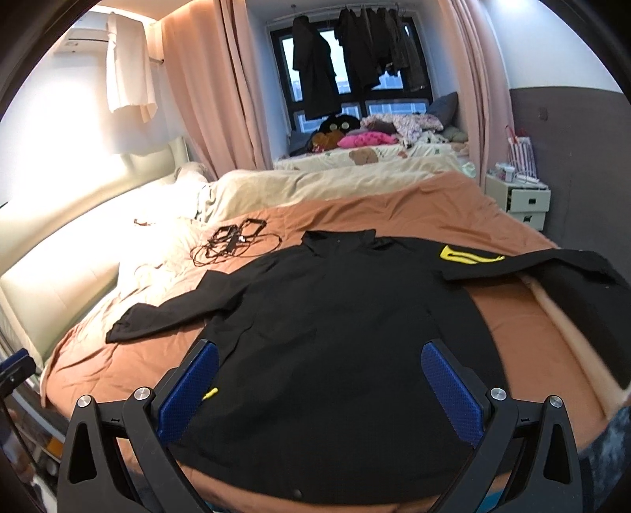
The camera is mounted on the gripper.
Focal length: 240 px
(1) Which lies at the greater depth: the surface at (403, 184) or the surface at (356, 172)?
Solution: As for the surface at (403, 184) and the surface at (356, 172), the farther away is the surface at (356, 172).
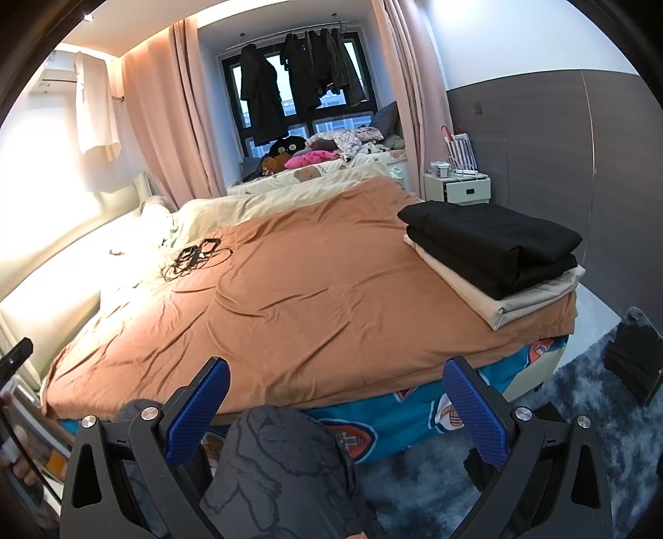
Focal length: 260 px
(2) Which lies at the greater depth: the orange bedspread near (298, 299) or the white nightstand near (458, 189)?
Solution: As for the orange bedspread near (298, 299) and the white nightstand near (458, 189), the farther away is the white nightstand.
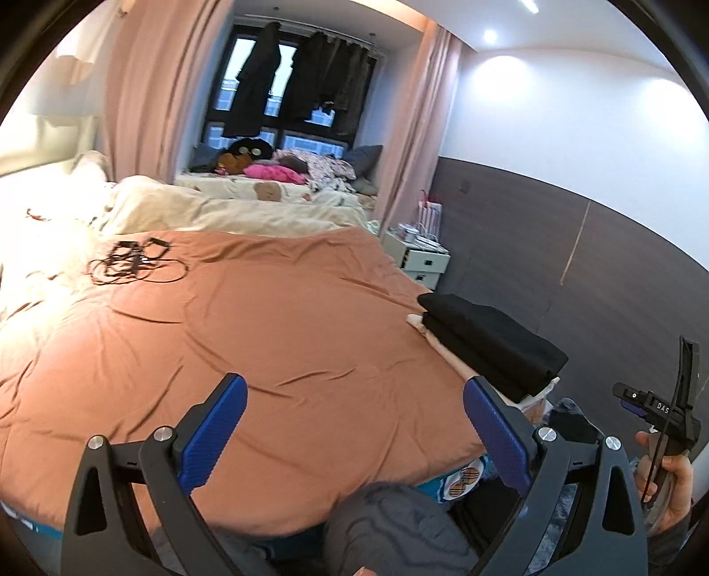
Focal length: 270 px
(3) Which lies at the greater depth: the orange bedspread near (266, 337) or the surface at (200, 128)?
Solution: As for the orange bedspread near (266, 337) and the surface at (200, 128), the farther away is the surface at (200, 128).
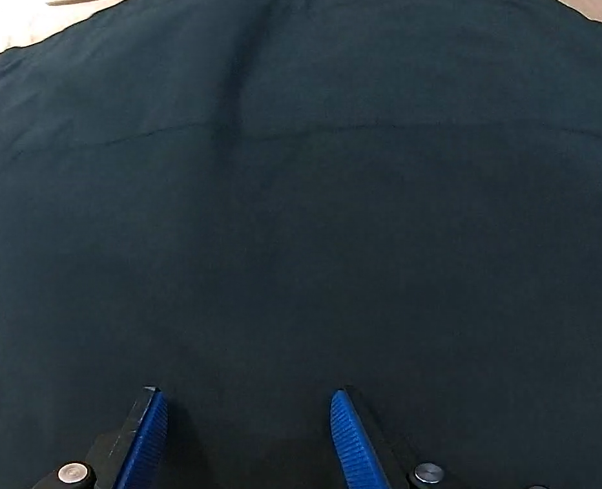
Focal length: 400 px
(4) Which lies at the greater depth: the black garment near (272, 212) or the surface at (326, 433)?
Solution: As for the black garment near (272, 212) and the surface at (326, 433), the farther away is the black garment near (272, 212).
